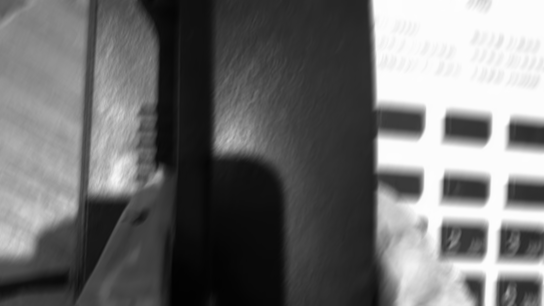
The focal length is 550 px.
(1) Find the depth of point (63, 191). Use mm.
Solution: 178
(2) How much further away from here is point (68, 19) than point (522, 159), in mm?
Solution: 37
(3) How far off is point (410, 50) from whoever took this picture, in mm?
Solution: 149
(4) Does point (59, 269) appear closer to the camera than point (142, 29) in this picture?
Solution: No.
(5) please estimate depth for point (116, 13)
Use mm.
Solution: 130
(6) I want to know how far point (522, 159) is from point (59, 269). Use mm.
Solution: 141
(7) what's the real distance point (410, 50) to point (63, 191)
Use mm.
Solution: 114
